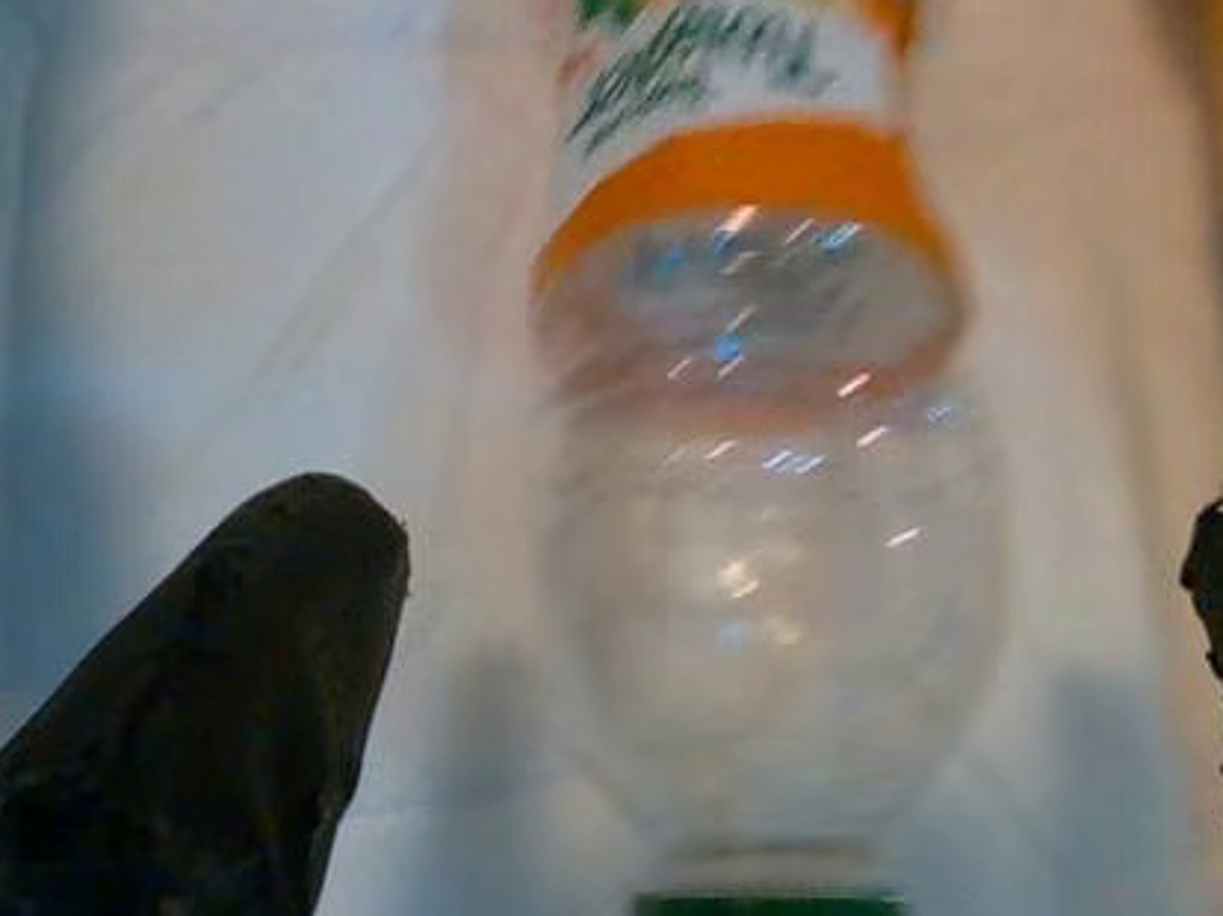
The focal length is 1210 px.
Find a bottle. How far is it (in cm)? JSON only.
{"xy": [769, 471], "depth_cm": 13.7}
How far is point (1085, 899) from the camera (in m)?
0.15
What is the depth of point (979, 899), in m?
0.15
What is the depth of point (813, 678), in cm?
13.5
